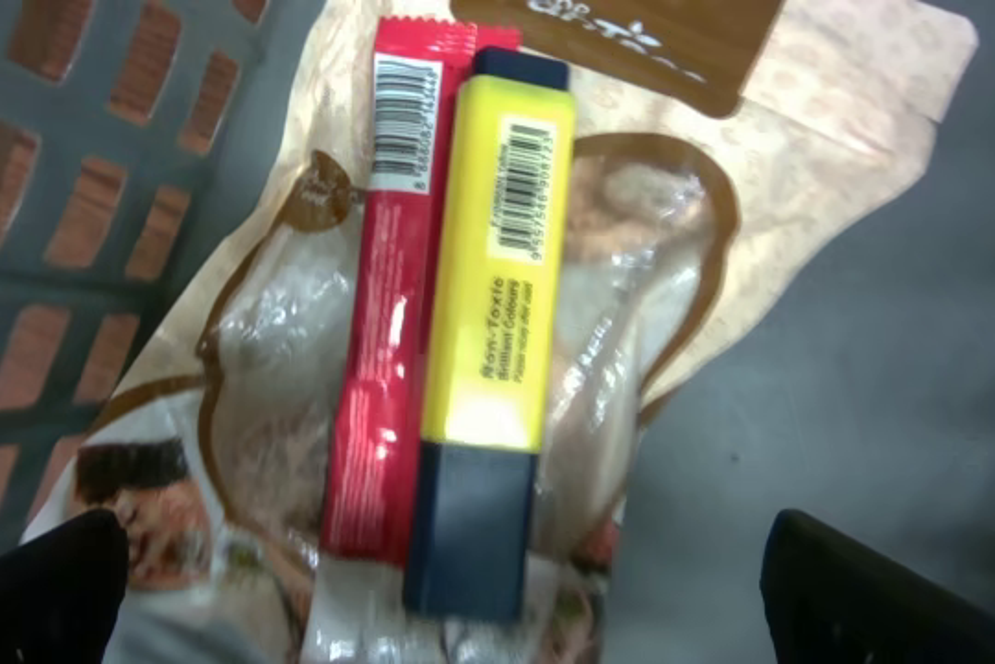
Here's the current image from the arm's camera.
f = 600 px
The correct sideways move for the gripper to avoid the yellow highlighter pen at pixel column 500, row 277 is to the left.
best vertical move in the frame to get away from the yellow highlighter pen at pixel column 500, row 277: down
